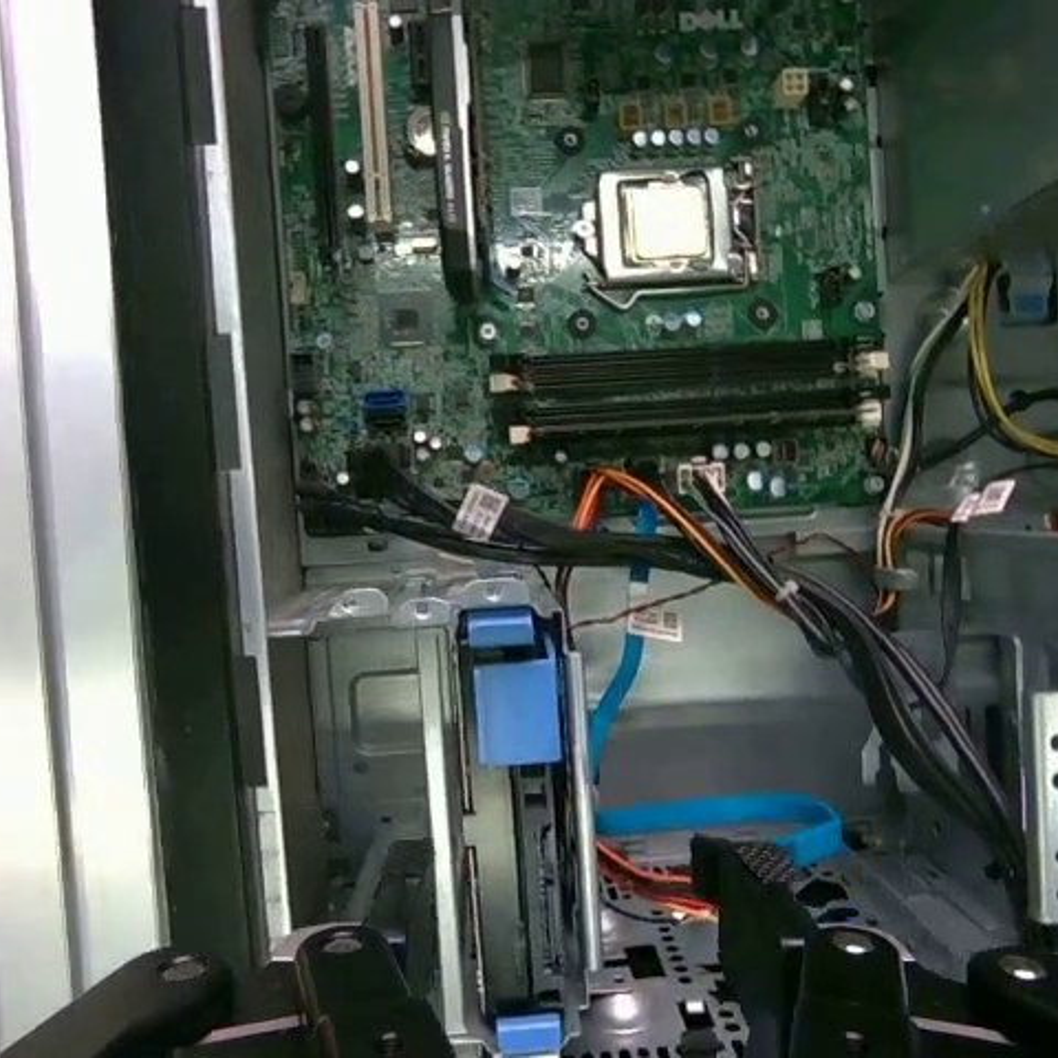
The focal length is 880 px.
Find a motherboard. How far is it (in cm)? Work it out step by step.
Position in the image: (580, 232)
Edges: (285, 257), (876, 257)
Size in pixels = 876 - 285 = 591 px
True size ≈ 24.6 cm
Depth = focal length * true size / size in pixels = 880 * 24.6 / 591 = 36.6 cm
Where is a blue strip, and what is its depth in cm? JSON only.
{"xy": [816, 843], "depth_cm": 21.1}
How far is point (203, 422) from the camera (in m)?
0.201
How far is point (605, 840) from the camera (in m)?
0.289
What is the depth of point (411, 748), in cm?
37.8
